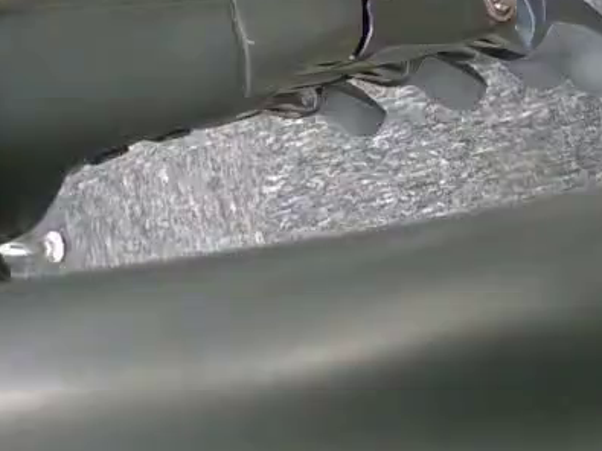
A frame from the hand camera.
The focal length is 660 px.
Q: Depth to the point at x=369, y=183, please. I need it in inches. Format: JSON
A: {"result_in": 29.7}
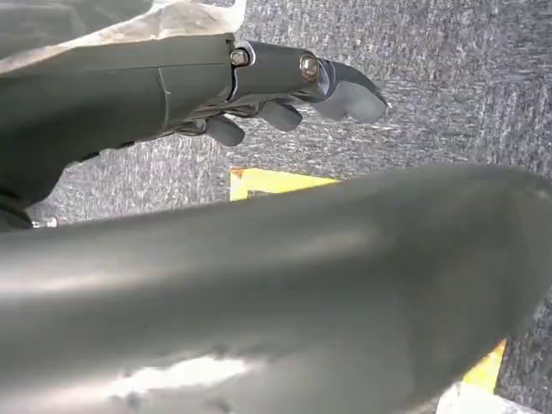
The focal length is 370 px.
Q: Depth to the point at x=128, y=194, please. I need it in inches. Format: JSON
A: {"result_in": 37.9}
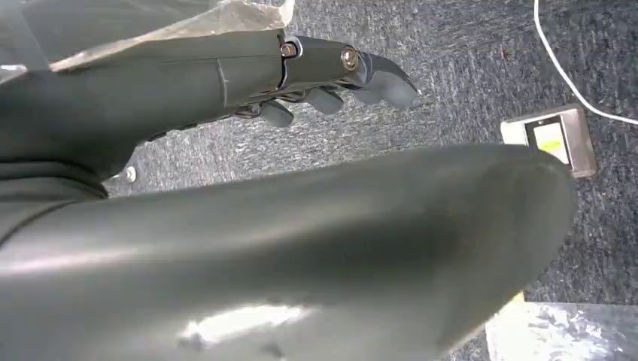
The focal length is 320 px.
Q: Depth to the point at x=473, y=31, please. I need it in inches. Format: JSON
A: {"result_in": 22.2}
